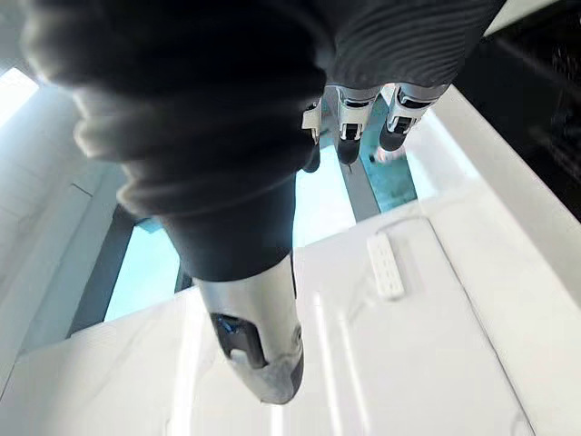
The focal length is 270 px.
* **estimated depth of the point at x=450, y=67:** 0.086 meters
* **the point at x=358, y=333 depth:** 0.619 meters
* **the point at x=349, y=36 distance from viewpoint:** 0.067 meters
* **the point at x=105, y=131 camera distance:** 0.051 meters
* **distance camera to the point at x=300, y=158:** 0.063 meters
